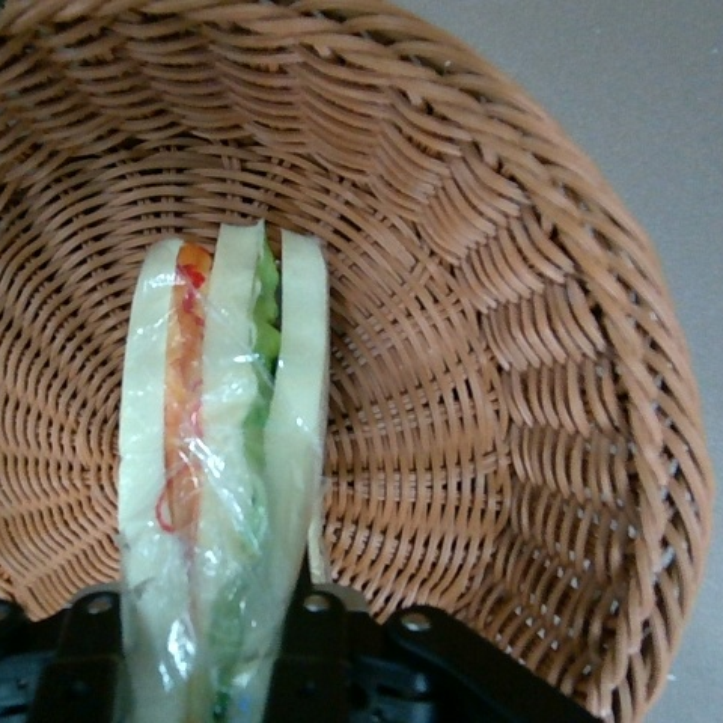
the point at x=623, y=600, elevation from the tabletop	54 mm.
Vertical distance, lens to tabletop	201 mm.
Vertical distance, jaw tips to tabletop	60 mm.
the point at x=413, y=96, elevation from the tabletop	51 mm.
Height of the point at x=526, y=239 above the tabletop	42 mm.
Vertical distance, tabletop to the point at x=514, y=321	27 mm.
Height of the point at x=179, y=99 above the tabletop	24 mm.
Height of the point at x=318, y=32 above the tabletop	52 mm.
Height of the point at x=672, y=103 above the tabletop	0 mm.
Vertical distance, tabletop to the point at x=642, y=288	54 mm.
